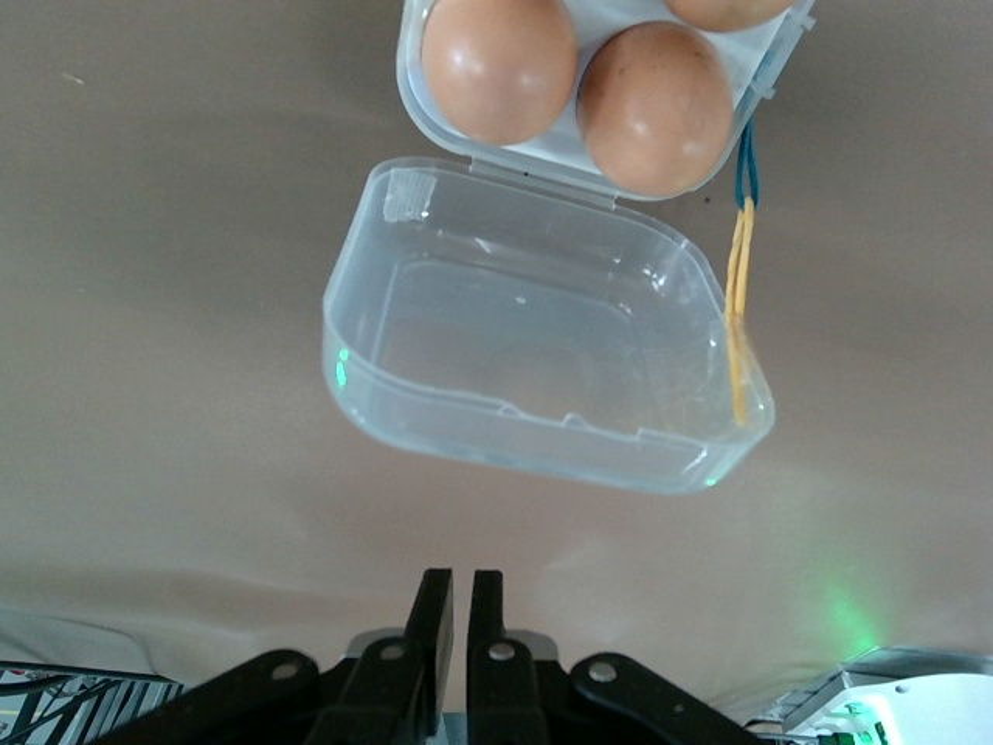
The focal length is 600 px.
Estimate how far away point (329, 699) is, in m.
0.111
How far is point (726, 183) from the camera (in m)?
0.229
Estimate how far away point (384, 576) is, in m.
0.445
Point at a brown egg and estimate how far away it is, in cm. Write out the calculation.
Pixel: (498, 58)
Endpoints: (424, 72), (574, 72)
Size in pixels = 574 − 424 = 150 px
Physical size ≈ 4.0 cm
Depth = focal length × physical size / size in pixels = 600 × 4.0 / 150 = 16.0 cm
